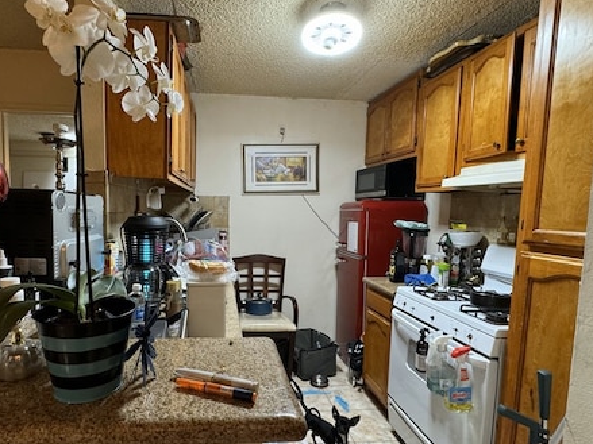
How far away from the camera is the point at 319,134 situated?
3.19 meters

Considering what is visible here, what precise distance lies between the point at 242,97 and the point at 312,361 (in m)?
2.30

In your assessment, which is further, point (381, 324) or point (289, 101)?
point (289, 101)

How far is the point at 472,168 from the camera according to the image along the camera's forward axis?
6.50ft

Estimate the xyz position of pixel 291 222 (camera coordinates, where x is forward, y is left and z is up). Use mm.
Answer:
(3160, 82, -13)

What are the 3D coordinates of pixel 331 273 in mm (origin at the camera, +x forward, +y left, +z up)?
(3239, -294, -495)

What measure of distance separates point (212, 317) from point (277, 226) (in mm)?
2101

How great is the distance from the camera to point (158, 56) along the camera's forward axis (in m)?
1.64

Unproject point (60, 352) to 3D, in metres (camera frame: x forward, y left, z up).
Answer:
(0.39, 0.31, -0.17)

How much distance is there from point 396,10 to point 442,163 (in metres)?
0.93

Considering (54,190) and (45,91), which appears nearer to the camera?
(54,190)

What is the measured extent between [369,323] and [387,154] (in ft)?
4.45

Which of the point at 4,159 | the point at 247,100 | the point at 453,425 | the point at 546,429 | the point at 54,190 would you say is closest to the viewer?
the point at 546,429

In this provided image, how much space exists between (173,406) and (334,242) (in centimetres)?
285

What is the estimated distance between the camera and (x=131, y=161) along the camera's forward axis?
163 centimetres

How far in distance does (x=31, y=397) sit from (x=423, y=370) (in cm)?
172

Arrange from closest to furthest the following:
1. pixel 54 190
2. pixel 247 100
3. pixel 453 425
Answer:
1. pixel 54 190
2. pixel 453 425
3. pixel 247 100

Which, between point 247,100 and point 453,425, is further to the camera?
point 247,100

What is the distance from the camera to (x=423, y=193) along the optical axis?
9.45 feet

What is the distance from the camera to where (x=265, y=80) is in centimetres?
270

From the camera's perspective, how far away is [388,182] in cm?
279

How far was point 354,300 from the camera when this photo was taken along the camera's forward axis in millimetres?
2762

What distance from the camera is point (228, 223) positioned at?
3037mm
